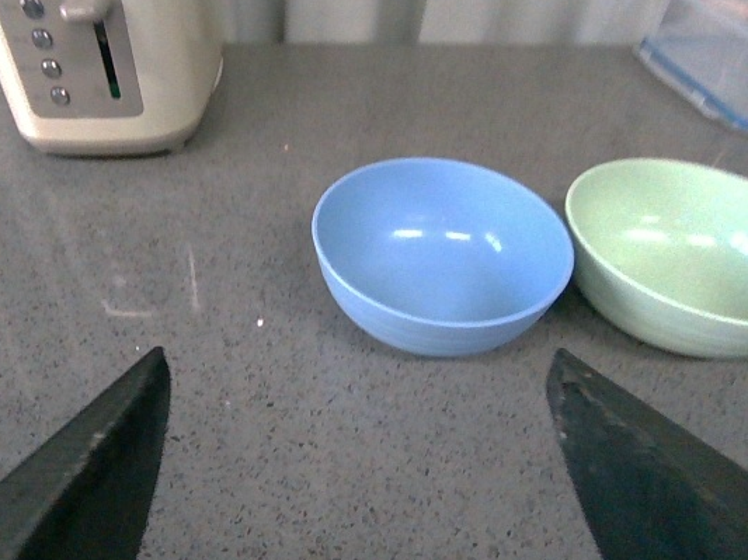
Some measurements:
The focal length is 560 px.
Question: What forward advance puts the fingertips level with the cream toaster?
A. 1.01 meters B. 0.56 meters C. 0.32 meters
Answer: C. 0.32 meters

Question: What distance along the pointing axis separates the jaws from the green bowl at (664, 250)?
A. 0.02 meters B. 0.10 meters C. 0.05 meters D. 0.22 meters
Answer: D. 0.22 meters

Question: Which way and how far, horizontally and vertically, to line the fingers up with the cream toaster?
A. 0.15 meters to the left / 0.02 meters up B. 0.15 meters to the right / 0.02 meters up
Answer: A. 0.15 meters to the left / 0.02 meters up

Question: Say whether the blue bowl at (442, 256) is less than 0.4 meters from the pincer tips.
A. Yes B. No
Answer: A. Yes

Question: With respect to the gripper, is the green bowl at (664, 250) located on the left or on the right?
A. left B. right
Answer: B. right

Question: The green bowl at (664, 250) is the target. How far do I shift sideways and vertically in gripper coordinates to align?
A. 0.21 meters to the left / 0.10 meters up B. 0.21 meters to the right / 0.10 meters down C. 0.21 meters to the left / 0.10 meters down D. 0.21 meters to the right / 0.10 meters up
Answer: B. 0.21 meters to the right / 0.10 meters down

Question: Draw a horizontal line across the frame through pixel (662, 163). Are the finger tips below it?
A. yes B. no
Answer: A. yes

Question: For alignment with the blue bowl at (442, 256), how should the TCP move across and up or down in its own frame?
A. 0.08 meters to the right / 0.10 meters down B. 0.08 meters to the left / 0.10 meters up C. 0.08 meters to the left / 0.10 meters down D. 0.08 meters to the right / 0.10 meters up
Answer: A. 0.08 meters to the right / 0.10 meters down

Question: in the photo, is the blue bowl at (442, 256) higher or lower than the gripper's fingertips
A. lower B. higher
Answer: B. higher

